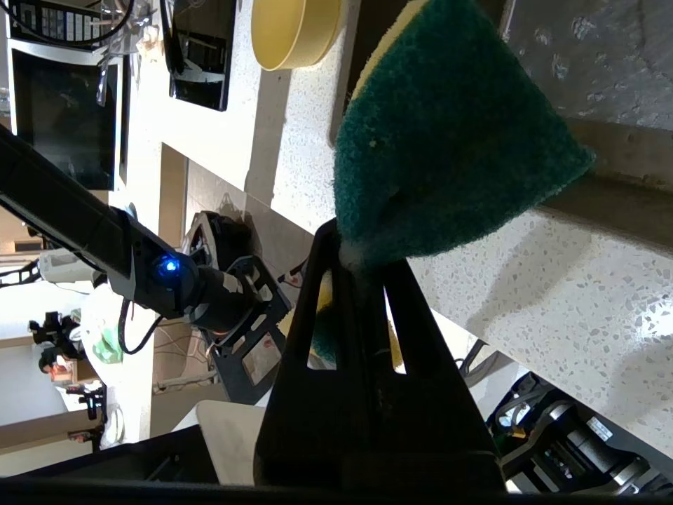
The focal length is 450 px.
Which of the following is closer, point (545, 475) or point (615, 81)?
point (615, 81)

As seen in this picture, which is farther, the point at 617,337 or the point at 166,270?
the point at 166,270

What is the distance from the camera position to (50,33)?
1.056 m

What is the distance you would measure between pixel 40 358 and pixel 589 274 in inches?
212.60

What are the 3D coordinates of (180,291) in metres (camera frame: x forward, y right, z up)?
(0.561, -0.199, -0.050)

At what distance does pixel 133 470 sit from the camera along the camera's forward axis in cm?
28.1

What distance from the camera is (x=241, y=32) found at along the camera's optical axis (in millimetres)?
660

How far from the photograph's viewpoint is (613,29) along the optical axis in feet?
1.463

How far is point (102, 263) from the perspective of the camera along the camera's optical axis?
0.496m

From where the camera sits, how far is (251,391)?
60.3 cm

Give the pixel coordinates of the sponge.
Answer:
(443, 140)

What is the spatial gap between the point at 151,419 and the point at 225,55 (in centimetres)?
117.1

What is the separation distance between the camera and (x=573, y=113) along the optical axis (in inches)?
18.85

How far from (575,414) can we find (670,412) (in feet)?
2.601

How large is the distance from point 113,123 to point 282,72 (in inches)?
35.75

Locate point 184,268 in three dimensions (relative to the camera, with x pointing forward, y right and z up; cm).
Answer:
(56.0, -19.5, -2.0)

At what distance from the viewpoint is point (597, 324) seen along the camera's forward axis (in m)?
0.266

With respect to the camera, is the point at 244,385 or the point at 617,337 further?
the point at 244,385
